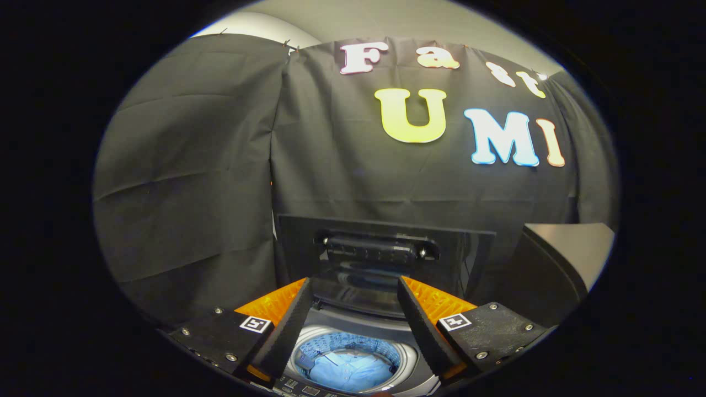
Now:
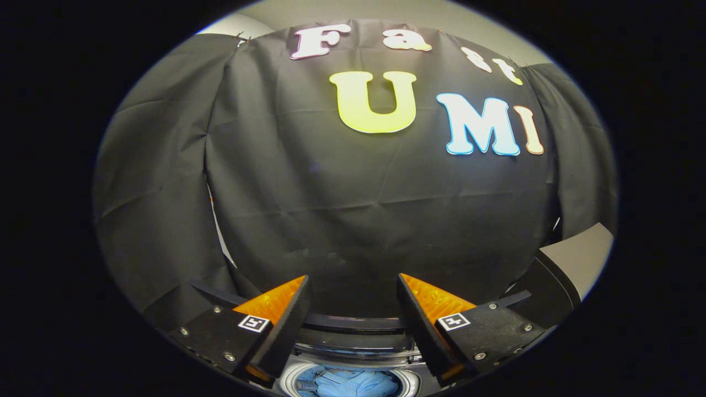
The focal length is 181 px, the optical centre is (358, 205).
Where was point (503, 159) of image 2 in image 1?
[523, 169]
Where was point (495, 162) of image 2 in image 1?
[515, 171]
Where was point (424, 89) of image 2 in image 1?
[453, 105]
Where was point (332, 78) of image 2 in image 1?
[376, 94]
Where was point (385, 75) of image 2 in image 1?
[420, 92]
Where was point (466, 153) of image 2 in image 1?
[488, 162]
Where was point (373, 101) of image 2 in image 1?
[410, 115]
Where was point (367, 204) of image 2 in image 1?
[400, 200]
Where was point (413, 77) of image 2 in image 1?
[444, 94]
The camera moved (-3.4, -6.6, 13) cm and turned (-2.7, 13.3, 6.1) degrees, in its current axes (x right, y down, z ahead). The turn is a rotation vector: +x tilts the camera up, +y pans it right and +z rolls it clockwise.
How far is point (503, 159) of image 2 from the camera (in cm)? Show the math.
Match in image 1: (523, 169)
Lens distortion: too large to triangulate
Depth by eye ≈ 54.4 cm
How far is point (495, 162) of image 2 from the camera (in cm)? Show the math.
Match in image 1: (515, 171)
Lens distortion: too large to triangulate
Depth by eye ≈ 55.8 cm
